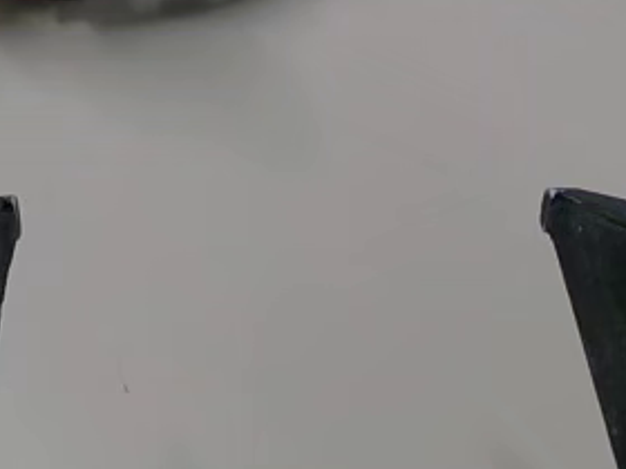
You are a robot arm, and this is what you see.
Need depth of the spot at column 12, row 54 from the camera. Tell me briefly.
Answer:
Somewhere near 11.2 in.
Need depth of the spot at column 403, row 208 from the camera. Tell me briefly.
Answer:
Somewhere near 9.8 in.
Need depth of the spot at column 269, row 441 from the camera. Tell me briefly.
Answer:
Somewhere near 7.9 in.
